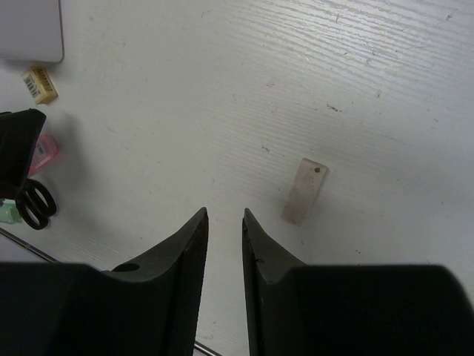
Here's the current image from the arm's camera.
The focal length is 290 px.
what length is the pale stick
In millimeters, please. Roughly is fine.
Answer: 54
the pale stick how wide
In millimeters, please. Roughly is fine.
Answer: 21
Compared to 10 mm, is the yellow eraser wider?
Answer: yes
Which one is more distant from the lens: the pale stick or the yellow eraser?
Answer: yellow eraser
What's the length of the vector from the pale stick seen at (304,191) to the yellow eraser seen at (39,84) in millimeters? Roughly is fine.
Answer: 282
